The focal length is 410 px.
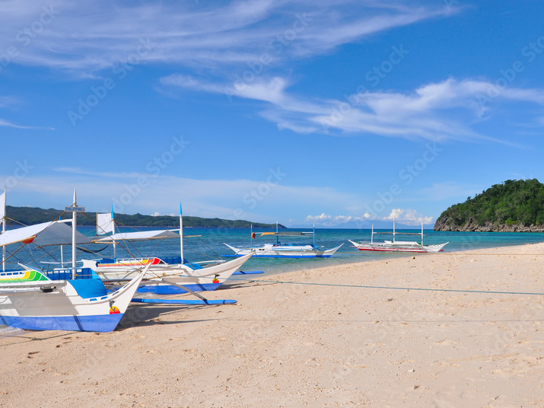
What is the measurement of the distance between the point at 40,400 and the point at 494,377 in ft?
18.7

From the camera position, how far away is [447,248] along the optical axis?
138ft

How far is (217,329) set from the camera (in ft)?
28.7

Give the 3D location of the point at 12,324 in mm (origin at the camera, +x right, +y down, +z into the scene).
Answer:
(-6270, 2955, 10710)

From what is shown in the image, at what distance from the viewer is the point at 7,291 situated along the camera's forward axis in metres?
10.3

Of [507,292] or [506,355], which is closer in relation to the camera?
[506,355]

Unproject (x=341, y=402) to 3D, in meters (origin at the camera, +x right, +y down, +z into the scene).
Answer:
(0.76, 2.17, 4.43)

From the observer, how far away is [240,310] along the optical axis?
10.9 meters

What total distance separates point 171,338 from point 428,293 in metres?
6.61

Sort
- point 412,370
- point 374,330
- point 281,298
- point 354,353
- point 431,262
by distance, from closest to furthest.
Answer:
point 412,370, point 354,353, point 374,330, point 281,298, point 431,262

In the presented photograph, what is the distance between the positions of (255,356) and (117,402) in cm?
203

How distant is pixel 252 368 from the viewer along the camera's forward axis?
585 cm

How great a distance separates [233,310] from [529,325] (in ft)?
22.9

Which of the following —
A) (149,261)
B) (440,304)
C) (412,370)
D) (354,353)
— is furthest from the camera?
(149,261)

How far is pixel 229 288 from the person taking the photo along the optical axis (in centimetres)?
1612

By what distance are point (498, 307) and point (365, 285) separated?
582cm

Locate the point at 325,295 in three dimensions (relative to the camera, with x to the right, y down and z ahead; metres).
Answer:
(1.60, 2.73, 12.10)

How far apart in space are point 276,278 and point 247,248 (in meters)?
20.2

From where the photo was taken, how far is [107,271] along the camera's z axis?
16.0m

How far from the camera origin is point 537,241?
4923 cm

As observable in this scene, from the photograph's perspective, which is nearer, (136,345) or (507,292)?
(136,345)

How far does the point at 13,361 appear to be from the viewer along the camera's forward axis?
25.3ft
